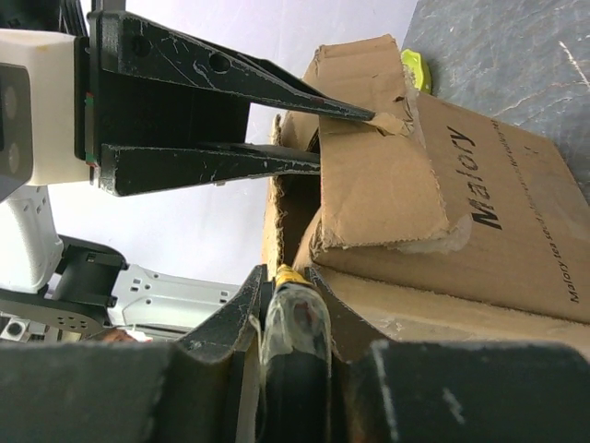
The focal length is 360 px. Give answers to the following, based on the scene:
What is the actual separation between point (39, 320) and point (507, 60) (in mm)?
584

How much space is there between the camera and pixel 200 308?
0.436 m

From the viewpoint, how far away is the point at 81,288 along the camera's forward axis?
0.404 m

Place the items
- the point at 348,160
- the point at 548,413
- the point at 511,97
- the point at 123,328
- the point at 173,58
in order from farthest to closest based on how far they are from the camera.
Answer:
the point at 123,328
the point at 511,97
the point at 348,160
the point at 173,58
the point at 548,413

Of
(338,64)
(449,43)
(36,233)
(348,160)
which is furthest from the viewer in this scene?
(449,43)

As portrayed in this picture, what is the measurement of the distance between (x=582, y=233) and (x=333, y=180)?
0.164 metres

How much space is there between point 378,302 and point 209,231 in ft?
2.121

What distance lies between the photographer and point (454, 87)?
1.481ft

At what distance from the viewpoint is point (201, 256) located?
774mm

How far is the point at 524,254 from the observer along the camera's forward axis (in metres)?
0.180

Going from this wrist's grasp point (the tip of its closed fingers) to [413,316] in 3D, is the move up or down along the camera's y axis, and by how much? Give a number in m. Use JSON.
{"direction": "down", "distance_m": 0.018}

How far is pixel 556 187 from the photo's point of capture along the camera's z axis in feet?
0.781

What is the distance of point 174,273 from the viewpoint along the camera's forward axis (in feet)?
2.546

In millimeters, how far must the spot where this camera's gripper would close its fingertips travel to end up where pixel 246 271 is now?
671

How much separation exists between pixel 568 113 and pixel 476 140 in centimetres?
12.4

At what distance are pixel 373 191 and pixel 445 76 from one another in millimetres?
409

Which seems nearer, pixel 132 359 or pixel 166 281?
pixel 132 359

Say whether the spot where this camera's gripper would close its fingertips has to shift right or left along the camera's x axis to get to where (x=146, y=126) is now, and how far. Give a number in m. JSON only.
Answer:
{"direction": "left", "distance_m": 0.064}

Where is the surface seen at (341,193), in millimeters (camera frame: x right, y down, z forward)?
(20, -12, 152)

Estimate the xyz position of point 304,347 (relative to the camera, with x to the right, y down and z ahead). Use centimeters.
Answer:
(0.2, 2.5, 7.1)

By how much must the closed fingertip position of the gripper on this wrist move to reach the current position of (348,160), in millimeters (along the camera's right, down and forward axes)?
(27, -49, 16)

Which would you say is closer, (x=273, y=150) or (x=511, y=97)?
(x=273, y=150)

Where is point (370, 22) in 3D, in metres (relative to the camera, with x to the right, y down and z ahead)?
(0.144, -0.375, 0.672)

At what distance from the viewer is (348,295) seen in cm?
14.6

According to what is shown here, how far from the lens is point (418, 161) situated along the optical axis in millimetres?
155

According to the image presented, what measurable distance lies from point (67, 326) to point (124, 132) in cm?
35.8

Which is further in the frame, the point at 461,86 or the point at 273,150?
the point at 461,86
